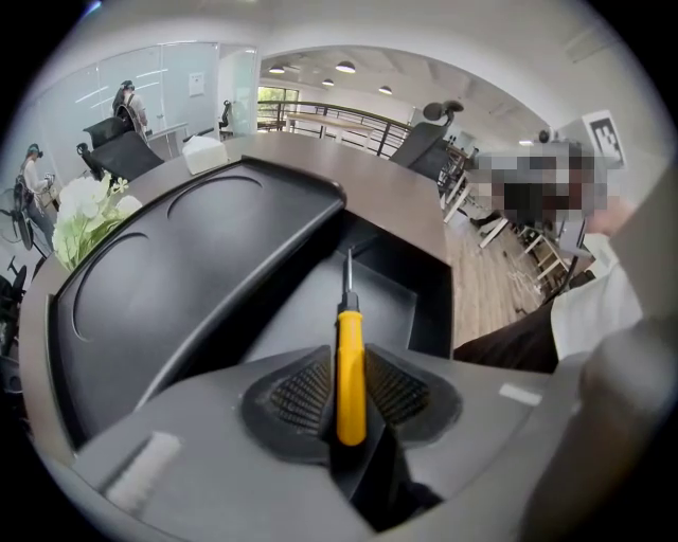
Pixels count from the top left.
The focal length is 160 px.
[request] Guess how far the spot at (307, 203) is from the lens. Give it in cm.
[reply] Around 12.2 cm.
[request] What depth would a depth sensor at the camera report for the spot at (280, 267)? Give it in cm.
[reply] About 9.0 cm.
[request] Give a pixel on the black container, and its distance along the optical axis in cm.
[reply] (393, 309), 15.5 cm
